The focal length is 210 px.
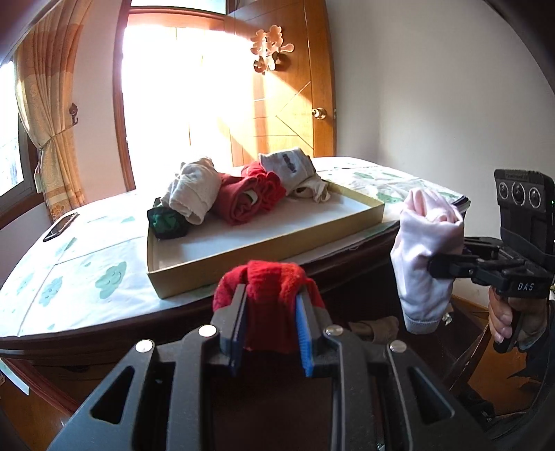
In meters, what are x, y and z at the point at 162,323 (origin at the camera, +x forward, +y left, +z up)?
(0.159, 0.097, -0.076)

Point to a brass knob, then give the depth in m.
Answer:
(319,113), 0.917 m

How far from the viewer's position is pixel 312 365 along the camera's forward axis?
0.215 ft

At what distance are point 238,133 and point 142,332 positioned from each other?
141.8 centimetres

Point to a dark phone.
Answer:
(61, 227)

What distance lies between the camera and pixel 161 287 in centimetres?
16.6

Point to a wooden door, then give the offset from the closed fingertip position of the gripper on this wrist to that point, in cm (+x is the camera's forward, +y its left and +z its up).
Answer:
[288, 104], offset (87.9, -9.5, 77.2)

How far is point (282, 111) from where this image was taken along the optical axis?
1.05 meters

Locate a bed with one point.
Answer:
(69, 278)

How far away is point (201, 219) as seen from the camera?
268 mm

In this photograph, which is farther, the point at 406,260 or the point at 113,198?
the point at 113,198

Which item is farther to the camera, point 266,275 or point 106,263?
point 106,263

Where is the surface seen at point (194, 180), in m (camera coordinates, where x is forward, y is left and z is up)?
(0.259, 0.101, 0.075)

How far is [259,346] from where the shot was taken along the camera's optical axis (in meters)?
0.11

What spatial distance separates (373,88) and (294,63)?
439 mm

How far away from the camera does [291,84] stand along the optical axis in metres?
0.94

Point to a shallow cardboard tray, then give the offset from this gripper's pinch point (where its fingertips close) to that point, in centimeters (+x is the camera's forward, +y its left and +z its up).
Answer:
(271, 250), offset (7.4, 0.0, 2.2)

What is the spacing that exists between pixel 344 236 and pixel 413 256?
0.405ft

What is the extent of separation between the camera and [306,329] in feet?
0.26

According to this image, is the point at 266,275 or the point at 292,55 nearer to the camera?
the point at 266,275

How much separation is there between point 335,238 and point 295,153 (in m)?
0.18

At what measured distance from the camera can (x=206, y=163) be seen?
0.29 m
